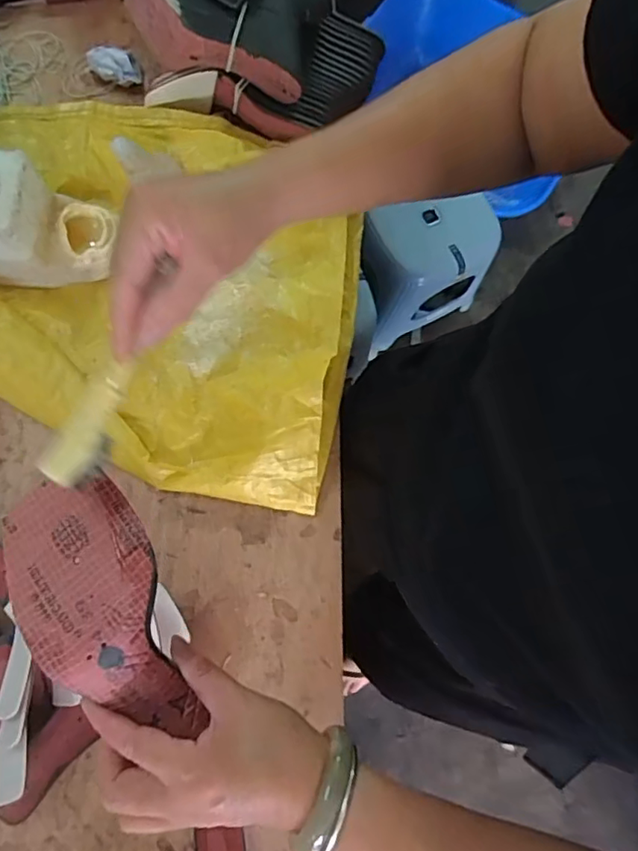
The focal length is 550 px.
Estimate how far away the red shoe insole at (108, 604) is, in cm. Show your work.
Edges: (93, 474), (183, 739)
True size ≈ 17.2 cm
Size in the image = √((183 − 93)² + (739 − 474)²) = 280 px
Depth = focal length × true size / size in the image = 550 × 17.2 / 280 = 33.8 cm
